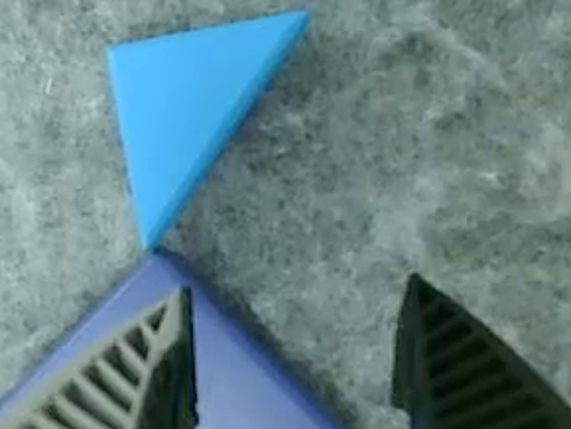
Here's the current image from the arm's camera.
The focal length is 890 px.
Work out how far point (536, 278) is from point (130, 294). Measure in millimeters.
They're about 70 mm apart.
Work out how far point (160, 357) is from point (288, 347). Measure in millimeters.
They're about 50 mm apart.
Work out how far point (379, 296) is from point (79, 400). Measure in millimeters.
They're about 67 mm apart.
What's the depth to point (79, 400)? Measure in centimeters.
Depth: 10.3 cm.
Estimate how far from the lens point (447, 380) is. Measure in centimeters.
I'd say 10.9 cm.
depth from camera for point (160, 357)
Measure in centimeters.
Around 10.8 cm.
